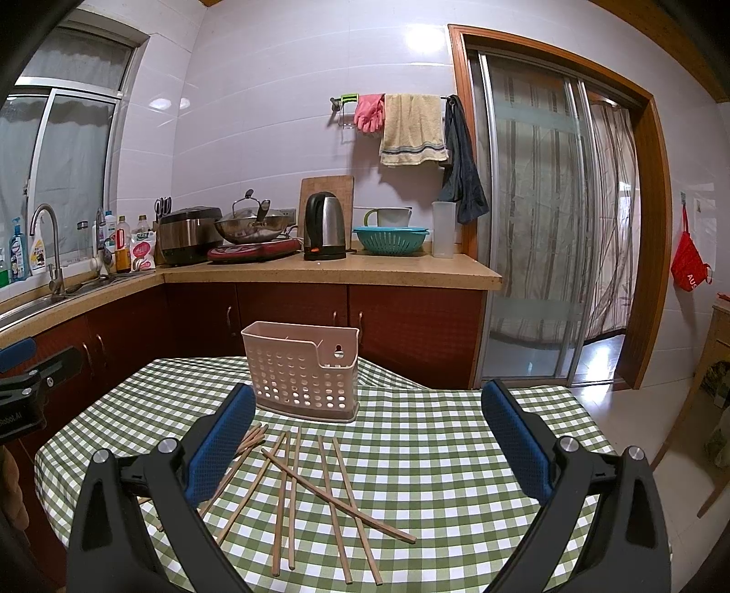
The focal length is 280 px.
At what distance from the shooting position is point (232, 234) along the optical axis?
96.2 cm

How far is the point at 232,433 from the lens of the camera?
0.089 meters

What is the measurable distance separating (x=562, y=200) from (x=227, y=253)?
68.61 inches

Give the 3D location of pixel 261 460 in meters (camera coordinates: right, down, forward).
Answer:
(-0.150, 0.217, 0.335)

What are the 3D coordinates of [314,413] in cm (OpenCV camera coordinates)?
(-8.6, 17.4, 43.2)

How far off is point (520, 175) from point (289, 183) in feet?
4.139

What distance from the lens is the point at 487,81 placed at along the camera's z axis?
39.47 inches

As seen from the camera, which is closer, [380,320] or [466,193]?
[380,320]

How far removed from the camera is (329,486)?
0.297m

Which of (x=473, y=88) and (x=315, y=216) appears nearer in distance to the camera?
(x=315, y=216)

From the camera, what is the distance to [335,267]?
2.565 ft

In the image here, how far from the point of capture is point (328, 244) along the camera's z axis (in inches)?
35.49

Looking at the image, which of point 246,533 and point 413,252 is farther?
point 413,252

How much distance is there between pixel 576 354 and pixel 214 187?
92.65 inches

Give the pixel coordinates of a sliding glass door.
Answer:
[548, 227]

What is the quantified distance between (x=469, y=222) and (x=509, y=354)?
36.35 inches

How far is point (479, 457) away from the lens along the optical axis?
337 mm

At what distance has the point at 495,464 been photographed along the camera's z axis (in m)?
0.320
